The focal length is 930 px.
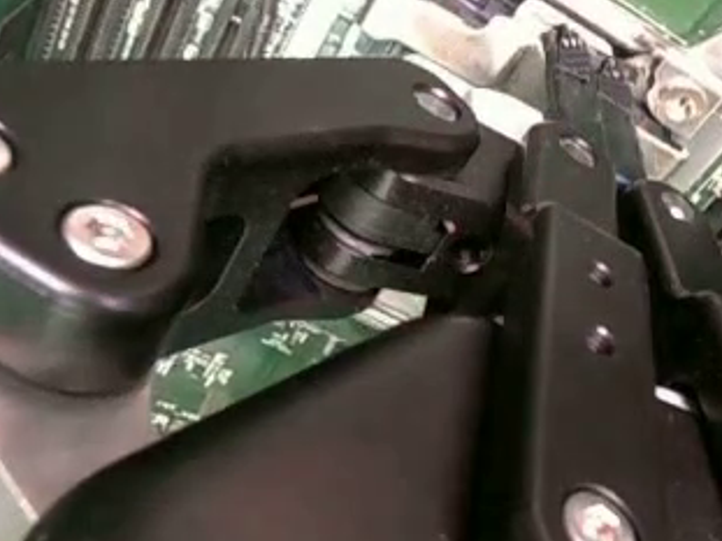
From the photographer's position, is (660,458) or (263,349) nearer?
(660,458)

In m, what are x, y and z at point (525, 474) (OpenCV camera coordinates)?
(0.013, 0.016, 0.069)

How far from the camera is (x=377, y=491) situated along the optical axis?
2.83 inches

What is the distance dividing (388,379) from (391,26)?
8.4cm

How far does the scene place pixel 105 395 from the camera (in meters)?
0.080

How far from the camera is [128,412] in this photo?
8.0 cm

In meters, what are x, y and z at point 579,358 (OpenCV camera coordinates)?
(0.020, 0.008, 0.084)

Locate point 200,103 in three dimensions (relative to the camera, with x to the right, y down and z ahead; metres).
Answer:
(-0.016, -0.017, 0.098)

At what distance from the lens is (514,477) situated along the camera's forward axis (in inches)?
2.76

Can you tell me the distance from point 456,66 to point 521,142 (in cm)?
2.7

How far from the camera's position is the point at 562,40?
0.482ft

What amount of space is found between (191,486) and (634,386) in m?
0.042

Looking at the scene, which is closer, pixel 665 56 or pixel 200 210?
pixel 200 210

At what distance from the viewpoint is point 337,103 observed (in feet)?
0.361

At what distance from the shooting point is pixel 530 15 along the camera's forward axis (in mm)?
147

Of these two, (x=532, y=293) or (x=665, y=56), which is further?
(x=665, y=56)

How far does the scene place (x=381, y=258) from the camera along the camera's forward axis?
0.120 m

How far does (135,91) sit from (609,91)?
0.265ft

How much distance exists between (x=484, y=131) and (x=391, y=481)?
73mm

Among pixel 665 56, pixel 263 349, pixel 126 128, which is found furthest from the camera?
pixel 263 349

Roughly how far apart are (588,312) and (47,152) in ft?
0.170

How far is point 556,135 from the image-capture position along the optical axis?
131mm

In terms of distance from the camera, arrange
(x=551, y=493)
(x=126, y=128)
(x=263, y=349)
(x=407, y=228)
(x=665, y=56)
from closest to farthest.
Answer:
(x=551, y=493)
(x=126, y=128)
(x=407, y=228)
(x=665, y=56)
(x=263, y=349)
